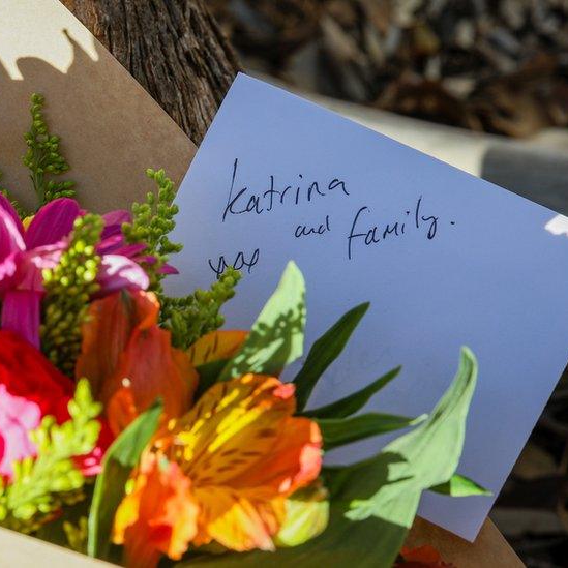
Prompt: Distance of the goldenrod sprig near (70, 294) from the lens (centimetres)?
Response: about 49.1 centimetres

Prompt: How far does the camera sit from point (167, 155) (centimetres)?
Response: about 61.2 centimetres

Prompt: Report the depth value at the pink flower near (11, 244). (in centimetres)
Response: about 50.6 centimetres

Prompt: Find the distance between the goldenrod sprig near (70, 294) and the pink flower near (11, 244). (in centimetres)
Response: about 3.1 centimetres

Prompt: Does point (295, 250) lie beyond 46 centimetres of the camera?
Response: yes

Prompt: What is the depth value of point (78, 144) (centimetres)?
Response: about 61.1 centimetres

